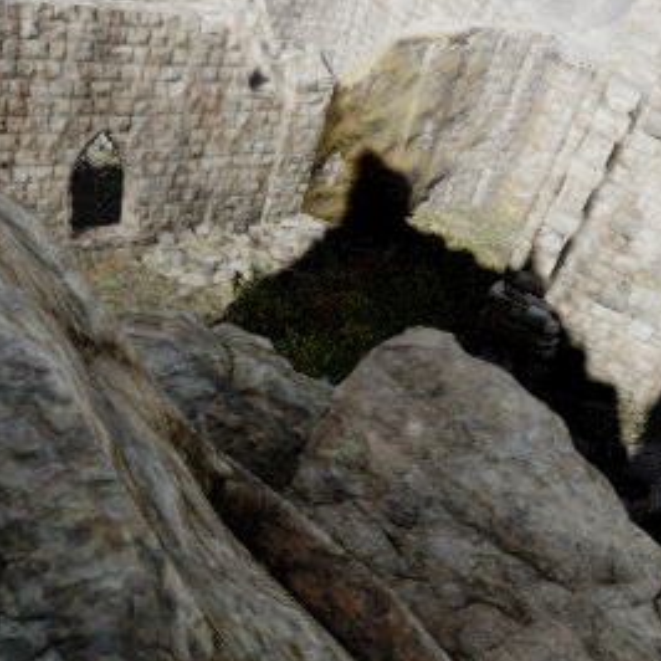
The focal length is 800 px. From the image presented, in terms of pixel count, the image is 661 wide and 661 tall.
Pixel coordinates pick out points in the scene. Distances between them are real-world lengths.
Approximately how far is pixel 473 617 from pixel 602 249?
18.8 m

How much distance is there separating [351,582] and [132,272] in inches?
816

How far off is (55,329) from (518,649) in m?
2.52

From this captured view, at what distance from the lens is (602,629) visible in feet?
12.5

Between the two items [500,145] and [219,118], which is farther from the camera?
[500,145]

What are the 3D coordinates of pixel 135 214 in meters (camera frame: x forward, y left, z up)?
(22.98, 5.26, 2.92)

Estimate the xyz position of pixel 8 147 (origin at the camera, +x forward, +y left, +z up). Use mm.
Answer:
(19859, 7366, 3982)

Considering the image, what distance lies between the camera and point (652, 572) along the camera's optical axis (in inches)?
172

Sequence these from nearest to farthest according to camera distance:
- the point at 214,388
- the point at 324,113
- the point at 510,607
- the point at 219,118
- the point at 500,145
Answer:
1. the point at 510,607
2. the point at 214,388
3. the point at 219,118
4. the point at 324,113
5. the point at 500,145

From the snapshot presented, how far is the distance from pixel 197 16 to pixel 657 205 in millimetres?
17170

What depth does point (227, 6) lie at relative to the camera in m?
25.7

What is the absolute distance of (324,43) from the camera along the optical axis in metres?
35.9

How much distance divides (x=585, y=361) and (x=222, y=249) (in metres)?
10.9

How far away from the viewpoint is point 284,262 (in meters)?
24.8

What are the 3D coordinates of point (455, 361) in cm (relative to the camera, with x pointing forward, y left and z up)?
(574, -92, -26)

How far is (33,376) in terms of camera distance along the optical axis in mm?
1538

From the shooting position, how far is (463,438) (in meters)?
5.05

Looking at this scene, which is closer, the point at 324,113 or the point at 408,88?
the point at 324,113

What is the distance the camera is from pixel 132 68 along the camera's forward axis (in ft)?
67.4

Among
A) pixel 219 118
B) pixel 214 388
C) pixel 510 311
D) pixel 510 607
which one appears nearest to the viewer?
pixel 510 607

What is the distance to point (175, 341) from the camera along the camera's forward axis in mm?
7553

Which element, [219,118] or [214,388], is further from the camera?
[219,118]

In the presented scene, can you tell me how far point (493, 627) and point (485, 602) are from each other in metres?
0.18
